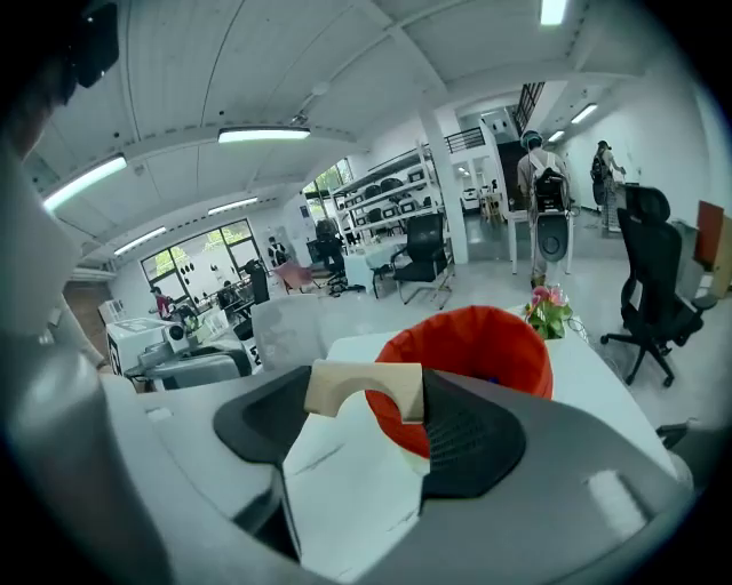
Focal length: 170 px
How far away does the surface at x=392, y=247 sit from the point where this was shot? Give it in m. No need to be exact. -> 2.6 meters
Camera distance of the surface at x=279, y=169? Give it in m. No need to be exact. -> 3.2 meters
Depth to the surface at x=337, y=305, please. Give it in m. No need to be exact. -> 2.8 meters
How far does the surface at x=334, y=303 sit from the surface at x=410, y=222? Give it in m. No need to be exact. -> 1.8 meters
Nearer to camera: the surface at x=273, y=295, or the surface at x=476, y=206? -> the surface at x=273, y=295
